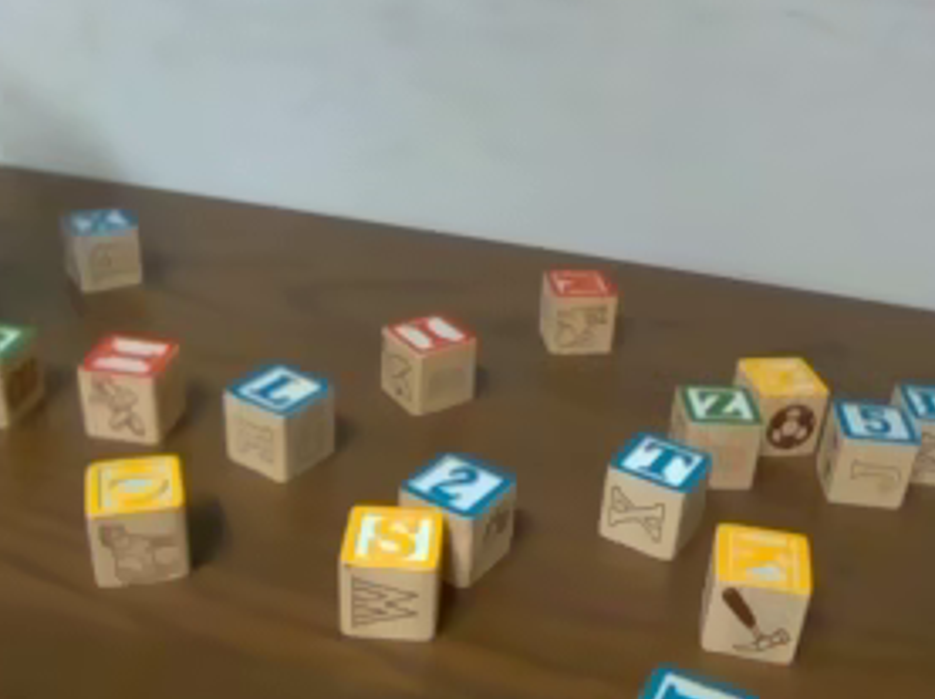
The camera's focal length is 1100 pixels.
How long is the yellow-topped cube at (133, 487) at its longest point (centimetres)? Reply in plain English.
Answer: I'd say 4 cm.
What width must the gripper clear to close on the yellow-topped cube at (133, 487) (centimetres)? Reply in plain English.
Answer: Best guess: 3 cm.
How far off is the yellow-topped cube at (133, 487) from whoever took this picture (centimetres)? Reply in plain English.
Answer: 35 cm or so.
